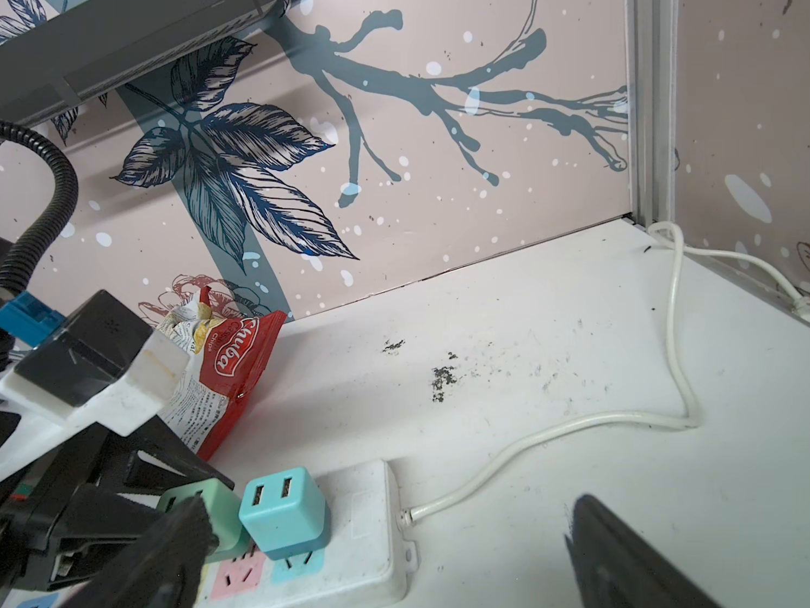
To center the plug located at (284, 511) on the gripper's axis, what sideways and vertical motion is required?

Left by 2.3 inches / down by 4.1 inches.

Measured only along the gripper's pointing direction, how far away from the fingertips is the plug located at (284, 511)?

2.9 inches.

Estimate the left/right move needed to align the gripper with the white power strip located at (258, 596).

Left by 3.0 inches.

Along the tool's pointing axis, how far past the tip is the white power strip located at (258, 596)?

2.4 inches.

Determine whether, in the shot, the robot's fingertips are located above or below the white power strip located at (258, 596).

Above.

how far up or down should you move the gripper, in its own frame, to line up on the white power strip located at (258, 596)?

Down by 6.1 inches.

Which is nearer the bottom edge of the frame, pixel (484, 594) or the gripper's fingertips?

Pixel (484, 594).

